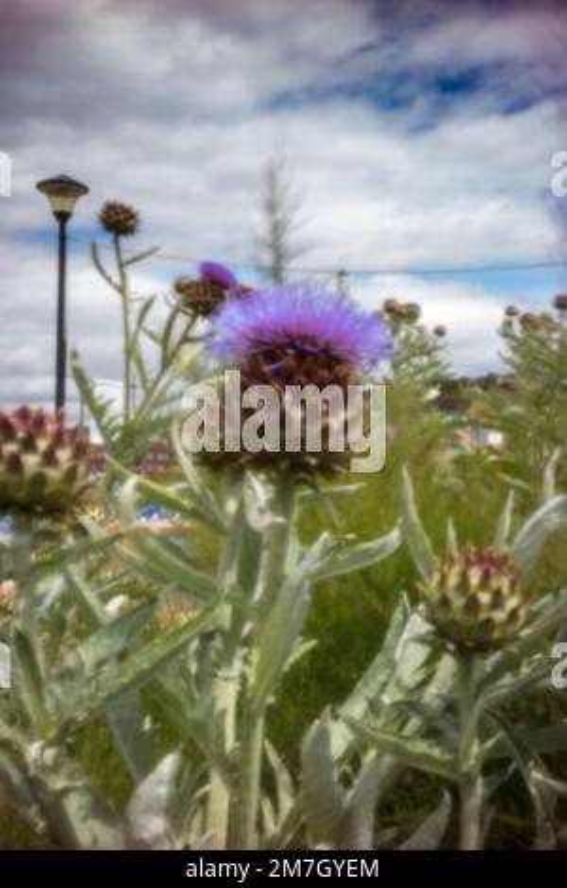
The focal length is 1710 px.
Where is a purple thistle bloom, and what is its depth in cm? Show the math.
Pixel: (299, 325)
Edge pixels: (214, 322), (390, 331)
Size in pixels = √((390 - 214)² + (331 - 322)²) = 176 px
Real size ≈ 12.1 cm
Depth = focal length · real size / size in pixels = 1710 · 12.1 / 176 = 117.6 cm
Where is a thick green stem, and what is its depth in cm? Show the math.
Pixel: (250, 709)
Edge pixels: (239, 849), (284, 482)
Size in pixels = √((284 - 239)² + (849 - 482)²) = 370 px
Real size ≈ 24.6 cm
Depth = focal length · real size / size in pixels = 1710 · 24.6 / 370 = 113.7 cm
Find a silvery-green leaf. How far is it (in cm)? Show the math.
Pixel: (138, 667)
Edge pixels: (68, 720), (214, 611)
Size in pixels = √((214 - 68)² + (720 - 611)²) = 182 px
Real size ≈ 11.6 cm
Depth = focal length · real size / size in pixels = 1710 · 11.6 / 182 = 109.0 cm
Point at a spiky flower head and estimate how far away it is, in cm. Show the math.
Pixel: (299, 359)
Edge pixels: (297, 284), (301, 475)
Size in pixels = √((301 - 297)² + (475 - 284)²) = 191 px
Real size ≈ 13.1 cm
Depth = focal length · real size / size in pixels = 1710 · 13.1 / 191 = 117.3 cm
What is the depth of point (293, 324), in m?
1.17
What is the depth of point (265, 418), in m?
1.15
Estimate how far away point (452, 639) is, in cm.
112.3
